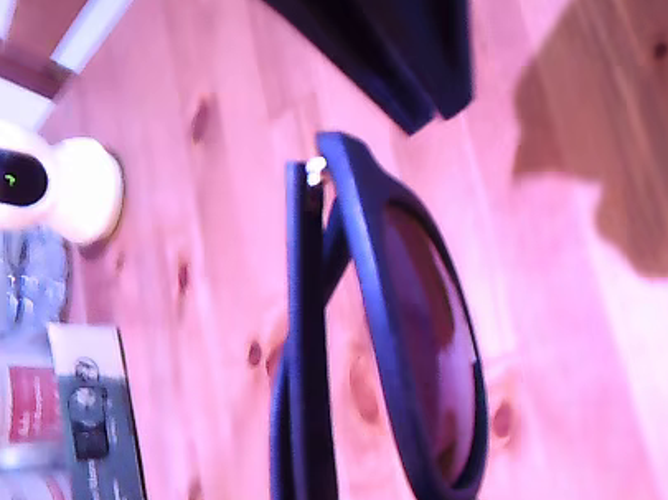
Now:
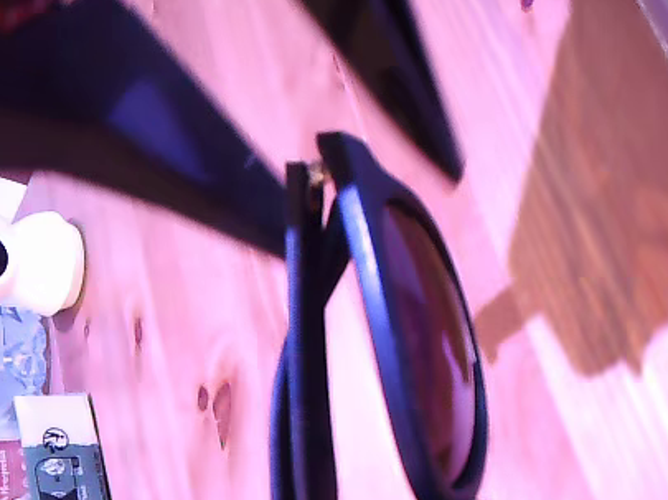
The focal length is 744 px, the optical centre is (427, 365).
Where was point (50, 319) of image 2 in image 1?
[74, 245]
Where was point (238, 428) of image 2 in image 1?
hidden
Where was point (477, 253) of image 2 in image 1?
[574, 274]
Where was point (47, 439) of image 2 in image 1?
[79, 369]
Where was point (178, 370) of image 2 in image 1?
[229, 323]
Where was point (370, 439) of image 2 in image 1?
hidden
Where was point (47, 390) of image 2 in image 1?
[65, 315]
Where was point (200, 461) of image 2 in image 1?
[245, 412]
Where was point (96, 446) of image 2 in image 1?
[123, 379]
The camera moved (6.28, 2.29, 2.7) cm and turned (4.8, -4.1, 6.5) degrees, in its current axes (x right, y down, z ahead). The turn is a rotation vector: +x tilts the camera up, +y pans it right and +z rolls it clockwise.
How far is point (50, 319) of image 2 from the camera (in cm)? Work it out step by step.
Match in image 1: (74, 245)
Lens distortion: small
With the camera's turn undone = (74, 245) rotated by (-4.8, 4.1, -6.5) degrees = (132, 347)
Disparity in x = 132 − 50 = 82 px
Pixels from centre = 132 − 427 = -295 px
Depth = (focal length × move right − pixels from centre × move ahead) / disparity = (744 × 6.28 − (-295) × 2.7) / 82 = (4672.32 − (-796.5)) / 82 = 5468.82 / 82 = 66.7 cm
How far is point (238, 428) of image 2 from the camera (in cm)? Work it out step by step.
Match in image 1: hidden, so can't triangulate
Estimated depth ≈ 42.3 cm
